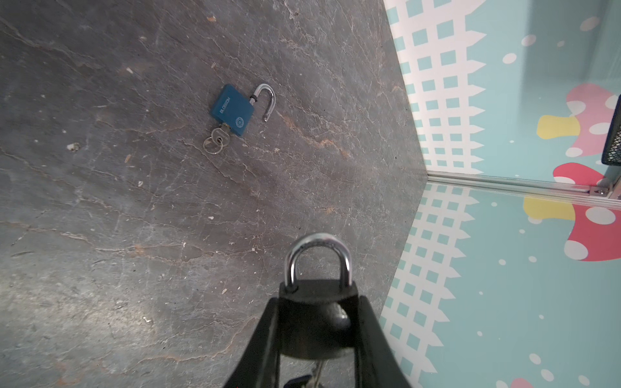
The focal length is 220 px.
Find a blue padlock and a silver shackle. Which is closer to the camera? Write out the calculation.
Blue padlock: pixel (234, 109), depth ≈ 22.7 cm
Silver shackle: pixel (318, 239), depth ≈ 8.2 cm
Compare the depths: 8.2 < 22.7
Answer: silver shackle
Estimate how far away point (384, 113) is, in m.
0.491
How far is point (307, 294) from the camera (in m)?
0.085
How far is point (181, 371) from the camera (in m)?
0.237
